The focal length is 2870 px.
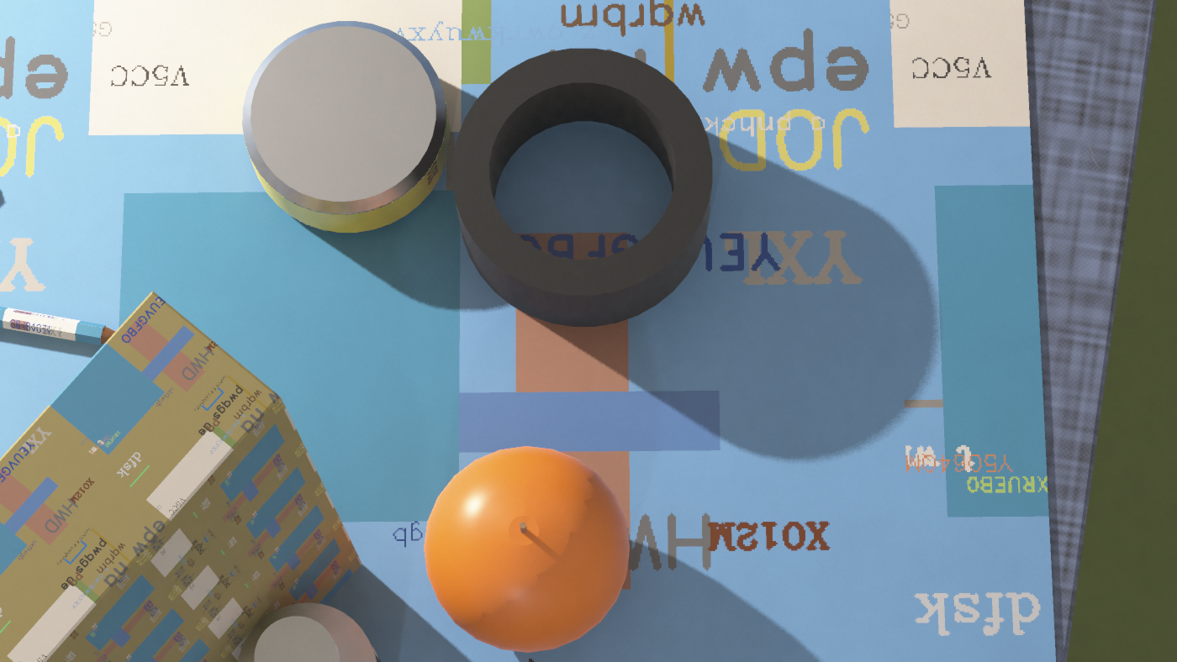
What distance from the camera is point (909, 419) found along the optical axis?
118.5cm

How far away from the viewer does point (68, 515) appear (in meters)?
0.89

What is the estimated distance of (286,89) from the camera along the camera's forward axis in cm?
118.9

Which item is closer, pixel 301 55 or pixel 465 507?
pixel 465 507

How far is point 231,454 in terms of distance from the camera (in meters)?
0.89

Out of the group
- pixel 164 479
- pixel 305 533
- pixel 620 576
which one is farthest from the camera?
pixel 620 576

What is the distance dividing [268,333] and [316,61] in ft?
0.38

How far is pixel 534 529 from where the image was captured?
3.605 feet

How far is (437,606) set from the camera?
1.17m

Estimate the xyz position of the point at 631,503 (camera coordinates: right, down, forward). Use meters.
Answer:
(0.018, 0.071, 1.177)

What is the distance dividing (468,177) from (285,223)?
93 mm

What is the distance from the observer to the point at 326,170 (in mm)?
1180

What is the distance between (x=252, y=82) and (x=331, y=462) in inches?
6.36

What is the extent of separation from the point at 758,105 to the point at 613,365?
0.13 meters

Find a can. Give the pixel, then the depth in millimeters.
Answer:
(346, 126), 1185 millimeters

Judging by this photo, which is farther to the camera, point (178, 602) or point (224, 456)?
point (178, 602)

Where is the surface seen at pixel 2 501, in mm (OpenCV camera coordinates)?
(-182, 53, 888)

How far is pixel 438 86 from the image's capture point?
1.19 metres
